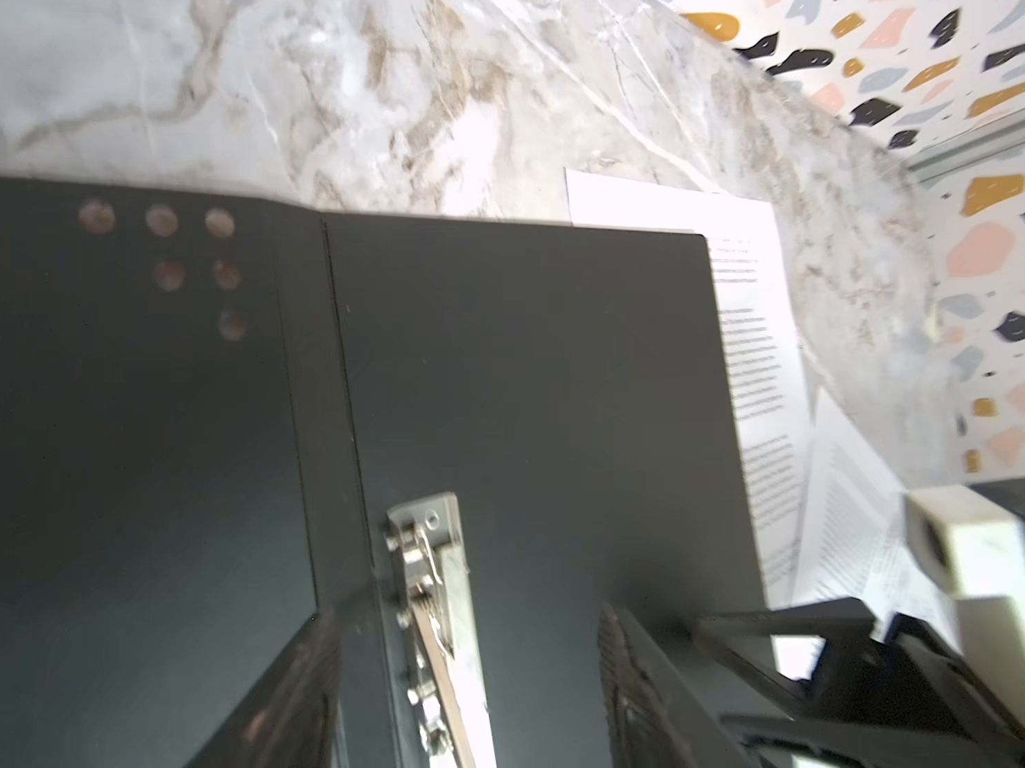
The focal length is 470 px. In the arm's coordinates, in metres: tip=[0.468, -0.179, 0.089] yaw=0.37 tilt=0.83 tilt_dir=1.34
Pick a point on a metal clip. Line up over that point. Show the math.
Metal clip: at (434, 585)
Where the gripper would land: (354, 576)
Offset right in the image: about 0.030 m
Offset up in the image: about -0.006 m
Image right, in the arm's axes = (cos(yaw), sin(yaw)) = (cos(0.37), sin(0.37)) = (0.932, 0.362)
Image up, in the arm's axes = (-sin(yaw), cos(yaw)) = (-0.362, 0.932)
Move = offset right * image right + offset up * image up = 0.030 * (0.932, 0.362) + (-0.006) * (-0.362, 0.932) = (0.030, 0.005) m
Target = tip + move = (0.468, -0.179) + (0.030, 0.005) = (0.498, -0.174) m
Distance to move = sqrt(0.030^2 + 0.005^2) = 0.030 m
Lined up to begin with (within 0.02 m)? 0.030 >= 0.02, so no
